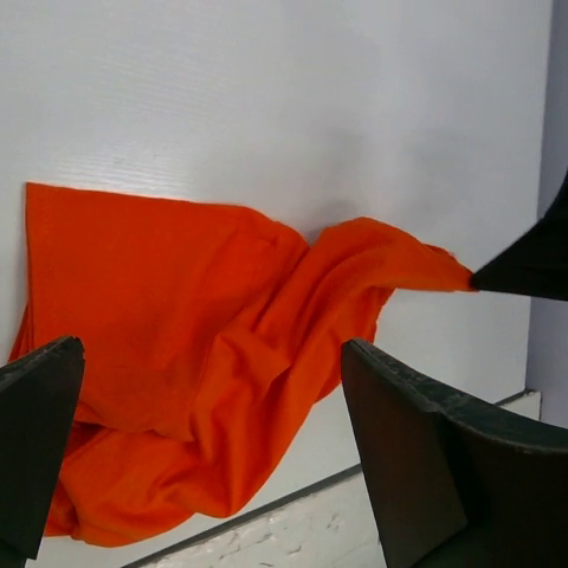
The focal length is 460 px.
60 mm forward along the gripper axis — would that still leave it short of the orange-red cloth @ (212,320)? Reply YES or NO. YES.
